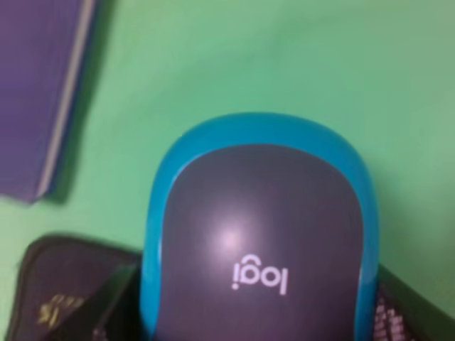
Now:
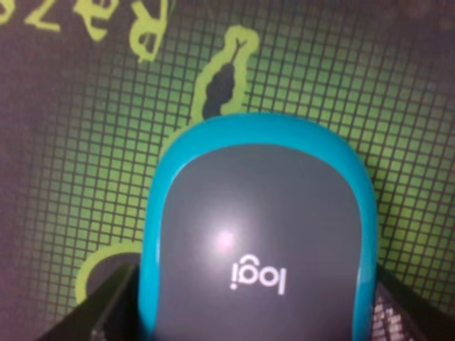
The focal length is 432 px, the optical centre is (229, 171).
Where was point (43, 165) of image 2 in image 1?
out of view
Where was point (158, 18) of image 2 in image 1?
out of view
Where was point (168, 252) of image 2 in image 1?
moved
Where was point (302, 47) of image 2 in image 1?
out of view
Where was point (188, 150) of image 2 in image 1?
moved
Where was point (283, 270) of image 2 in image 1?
moved
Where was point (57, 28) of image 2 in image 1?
out of view
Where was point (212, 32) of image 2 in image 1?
out of view
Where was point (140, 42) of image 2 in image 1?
out of view
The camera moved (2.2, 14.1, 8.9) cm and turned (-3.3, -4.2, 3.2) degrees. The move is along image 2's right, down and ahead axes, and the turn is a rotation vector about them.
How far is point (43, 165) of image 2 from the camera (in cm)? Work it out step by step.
In image 1: out of view, so can't triangulate
Estimated depth ~ 14.2 cm
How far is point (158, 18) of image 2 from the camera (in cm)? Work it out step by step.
In image 1: out of view, so can't triangulate
Estimated depth ~ 13.2 cm
